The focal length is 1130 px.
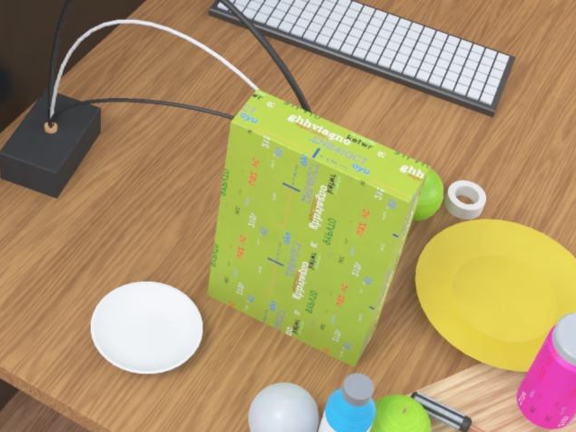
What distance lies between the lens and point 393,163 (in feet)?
3.58

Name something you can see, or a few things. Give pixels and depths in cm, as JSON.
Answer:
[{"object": "box", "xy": [310, 225], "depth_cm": 114.8}, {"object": "screwdriver", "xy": [445, 413], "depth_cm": 123.3}, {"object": "bottle", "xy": [350, 407], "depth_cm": 110.9}]

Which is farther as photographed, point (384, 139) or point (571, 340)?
point (384, 139)

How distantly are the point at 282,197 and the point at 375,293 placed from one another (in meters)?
0.14

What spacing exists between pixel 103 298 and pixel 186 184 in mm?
219

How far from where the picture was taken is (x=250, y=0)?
165.0cm

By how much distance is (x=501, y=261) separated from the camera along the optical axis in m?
1.40

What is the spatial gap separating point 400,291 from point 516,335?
14.5cm

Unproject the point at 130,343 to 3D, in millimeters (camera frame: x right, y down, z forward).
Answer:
(-174, 141, 1255)

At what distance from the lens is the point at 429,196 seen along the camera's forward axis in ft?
4.55

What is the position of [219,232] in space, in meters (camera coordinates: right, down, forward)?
(-0.075, 0.018, 1.226)

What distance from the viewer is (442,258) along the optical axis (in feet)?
4.54

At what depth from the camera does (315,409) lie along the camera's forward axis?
116.9 cm

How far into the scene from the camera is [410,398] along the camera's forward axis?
1195 mm

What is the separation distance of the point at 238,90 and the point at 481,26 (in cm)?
41.2

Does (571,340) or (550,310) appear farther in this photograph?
(550,310)

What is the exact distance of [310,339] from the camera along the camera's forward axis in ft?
4.21

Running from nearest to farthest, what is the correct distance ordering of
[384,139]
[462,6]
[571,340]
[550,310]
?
[571,340]
[550,310]
[384,139]
[462,6]
